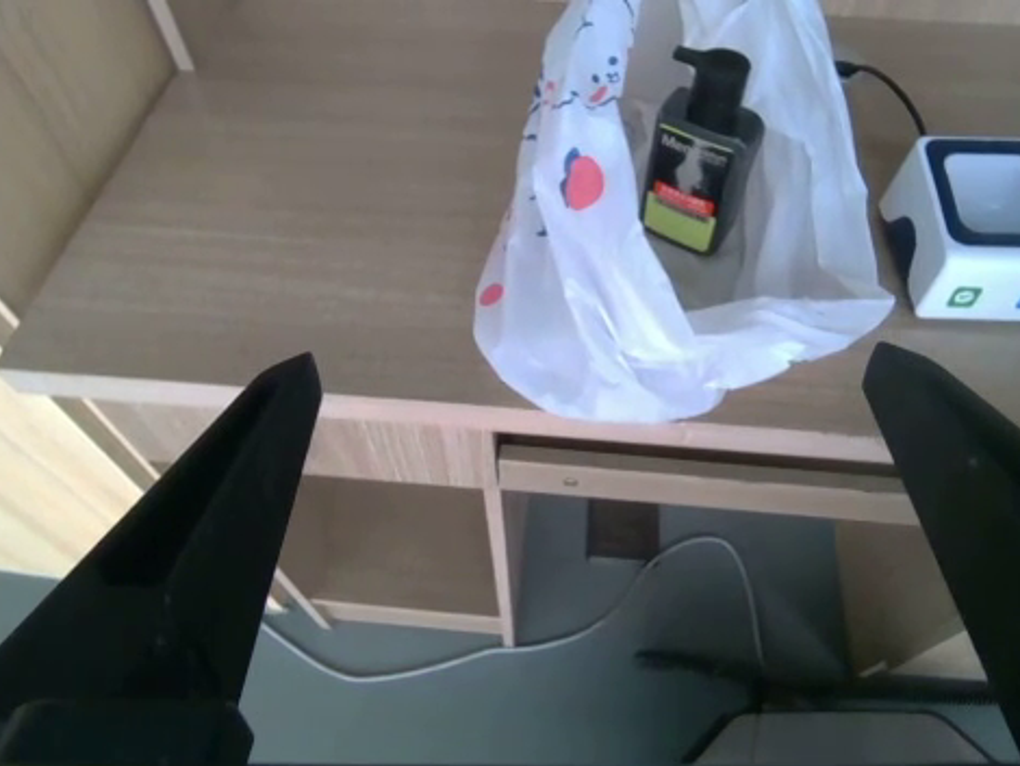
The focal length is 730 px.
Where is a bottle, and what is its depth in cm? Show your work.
Location: (708, 133)
Opposite edges: (679, 244), (729, 51)
Size in pixels = √((729 - 679)² + (244 - 51)²) = 199 px
Physical size ≈ 13.0 cm
Depth = focal length · physical size / size in pixels = 730 · 13.0 / 199 = 47.7 cm
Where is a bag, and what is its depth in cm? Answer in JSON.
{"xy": [626, 328], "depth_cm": 35.9}
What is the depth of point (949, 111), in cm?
61.5
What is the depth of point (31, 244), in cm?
51.8
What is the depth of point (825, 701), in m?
1.017
